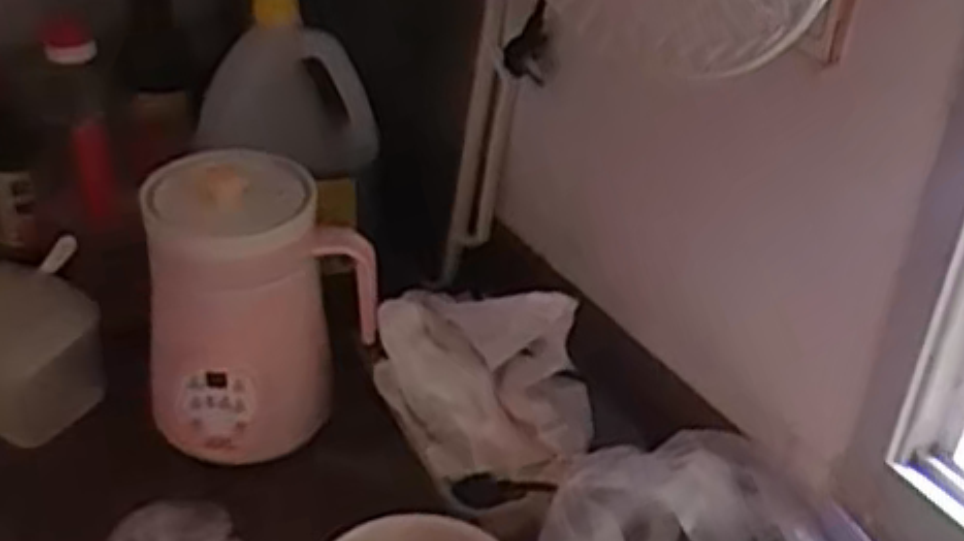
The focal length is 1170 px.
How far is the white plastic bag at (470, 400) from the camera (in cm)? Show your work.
Endpoints: (376, 388), (586, 388)
True span ≈ 13.8 cm
Span in the image = 586 - 376 = 210 px
Depth = focal length * true span / span in the image = 1170 * 13.8 / 210 = 76.9 cm
